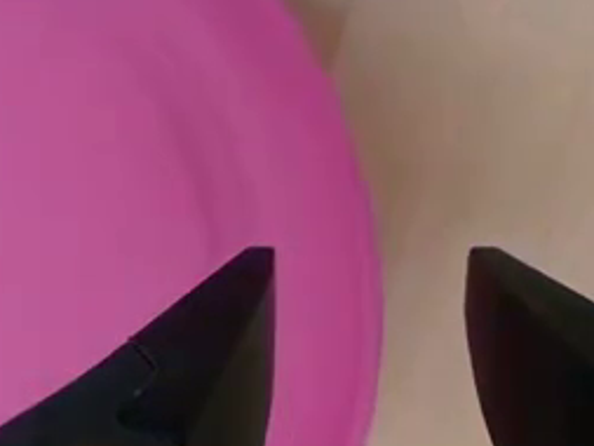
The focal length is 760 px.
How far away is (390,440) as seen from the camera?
0.167m

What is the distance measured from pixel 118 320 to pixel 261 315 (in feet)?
0.276

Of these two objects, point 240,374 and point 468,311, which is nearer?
point 240,374

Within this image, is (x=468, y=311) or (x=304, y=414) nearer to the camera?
(x=468, y=311)

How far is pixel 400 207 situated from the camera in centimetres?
15.1

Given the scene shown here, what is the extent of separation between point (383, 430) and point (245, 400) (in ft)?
0.305

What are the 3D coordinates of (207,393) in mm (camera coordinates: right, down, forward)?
(-7, 14, 66)

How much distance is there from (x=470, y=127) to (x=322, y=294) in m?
0.043

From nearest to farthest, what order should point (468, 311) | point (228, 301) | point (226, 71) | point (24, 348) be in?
point (228, 301)
point (468, 311)
point (226, 71)
point (24, 348)

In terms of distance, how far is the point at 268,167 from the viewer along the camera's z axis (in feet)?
0.485

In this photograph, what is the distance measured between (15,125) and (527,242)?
4.12 inches

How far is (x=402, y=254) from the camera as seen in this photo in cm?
15.4

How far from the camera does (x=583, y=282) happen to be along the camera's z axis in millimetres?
152

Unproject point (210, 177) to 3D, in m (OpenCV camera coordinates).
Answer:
(-0.017, -0.009, 0.150)

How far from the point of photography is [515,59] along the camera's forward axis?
141 mm

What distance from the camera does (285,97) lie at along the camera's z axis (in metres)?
0.142

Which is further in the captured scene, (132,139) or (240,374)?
(132,139)

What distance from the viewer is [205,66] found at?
143mm

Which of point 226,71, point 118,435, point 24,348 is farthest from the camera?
point 24,348

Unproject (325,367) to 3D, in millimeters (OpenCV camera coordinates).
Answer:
(6, 28, 153)

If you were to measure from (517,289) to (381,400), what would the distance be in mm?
80

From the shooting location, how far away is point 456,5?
139mm
